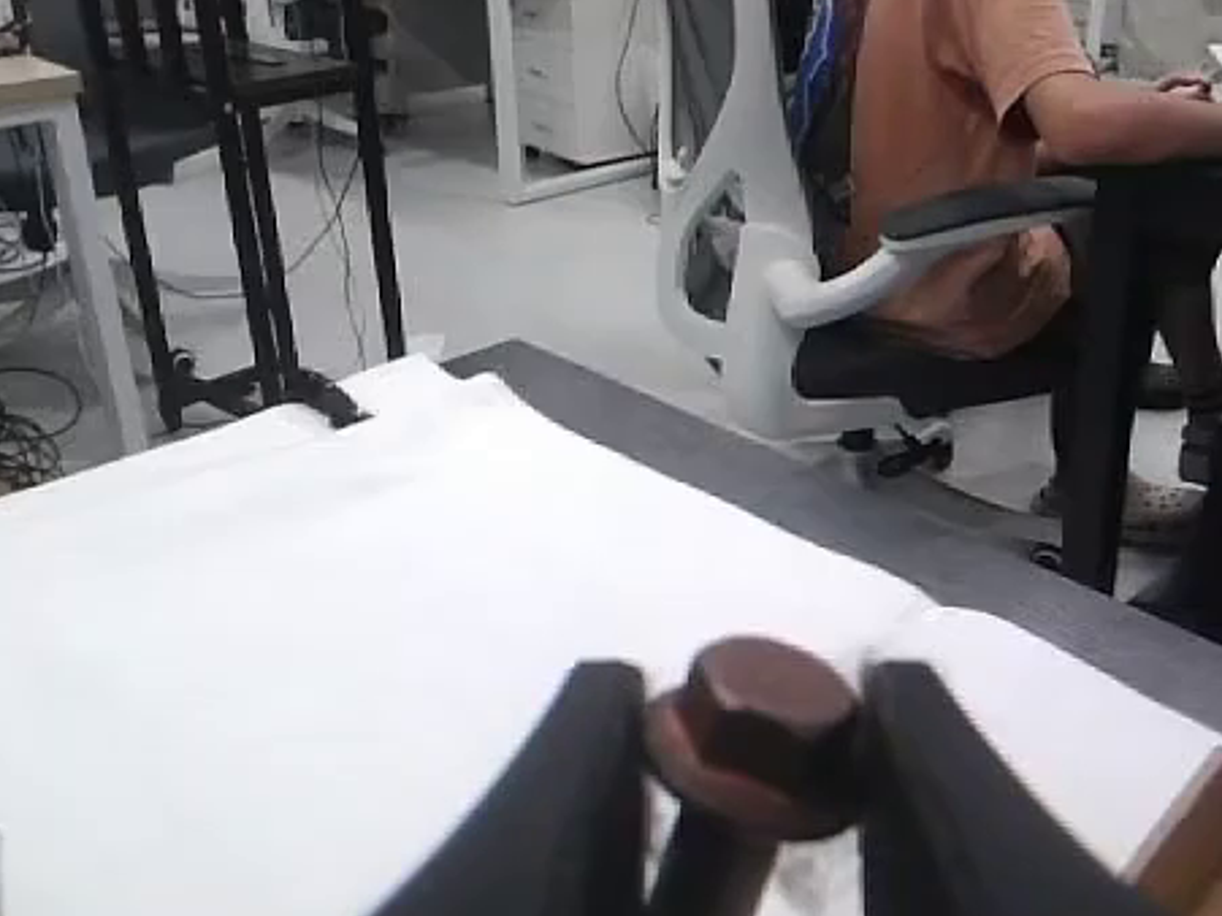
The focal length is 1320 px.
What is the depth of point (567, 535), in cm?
65.9
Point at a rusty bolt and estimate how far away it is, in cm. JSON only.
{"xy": [751, 741], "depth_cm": 10.9}
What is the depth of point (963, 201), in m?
1.503
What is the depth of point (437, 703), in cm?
53.8
